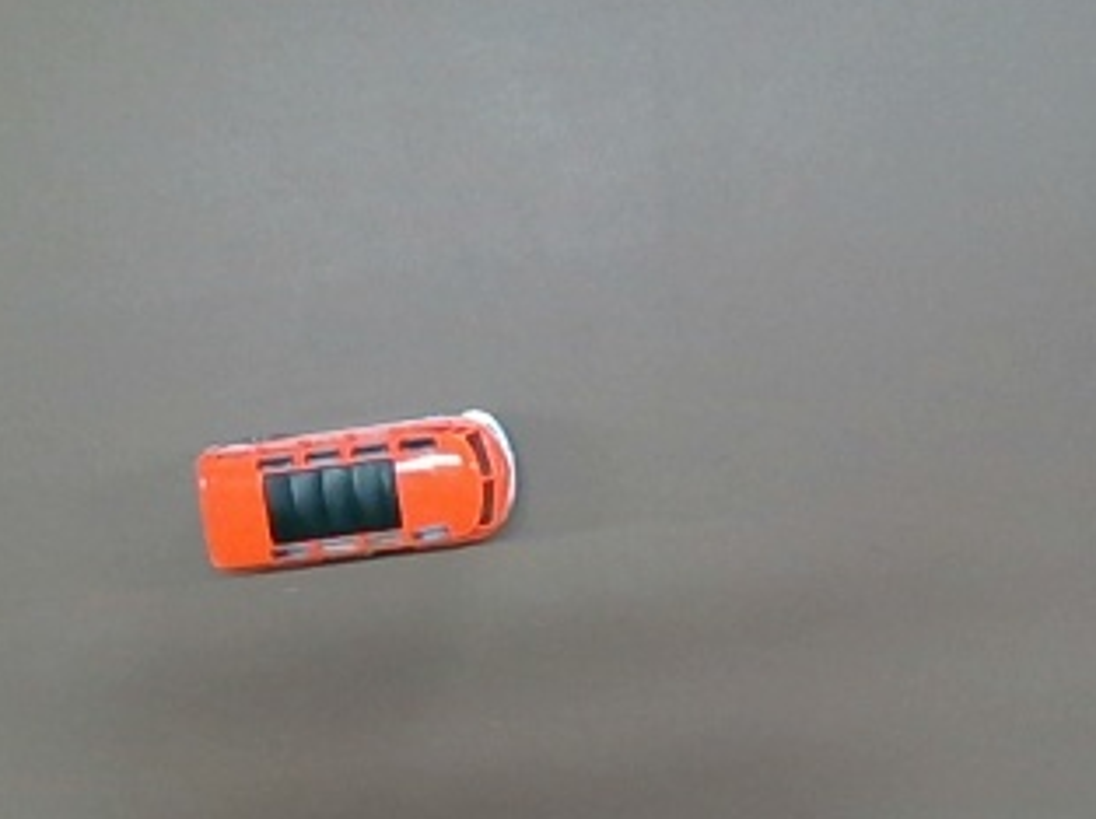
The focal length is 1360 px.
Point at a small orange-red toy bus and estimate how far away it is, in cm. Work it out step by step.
Location: (414, 484)
Endpoints: (201, 513), (513, 471)
Size in the image = √((513 − 201)² + (513 − 471)²) = 315 px
Real size ≈ 12.1 cm
Distance from the camera = focal length × real size / size in the image = 1360 × 12.1 / 315 = 52.2 cm
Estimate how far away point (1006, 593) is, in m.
0.573
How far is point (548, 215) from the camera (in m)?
0.548
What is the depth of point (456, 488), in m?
0.514
